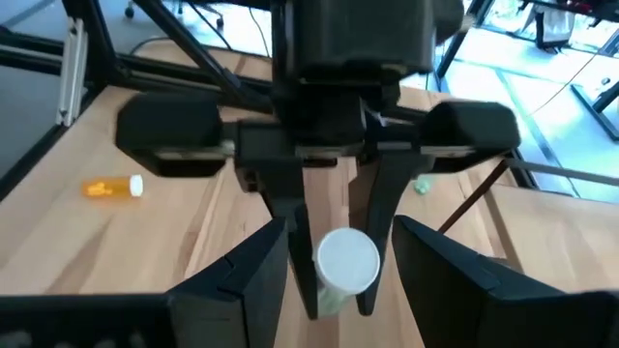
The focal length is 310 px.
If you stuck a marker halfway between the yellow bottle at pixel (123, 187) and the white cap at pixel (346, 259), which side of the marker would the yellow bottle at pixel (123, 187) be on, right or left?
Left.
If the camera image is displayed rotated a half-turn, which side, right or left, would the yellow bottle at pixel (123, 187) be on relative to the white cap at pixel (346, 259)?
Right.
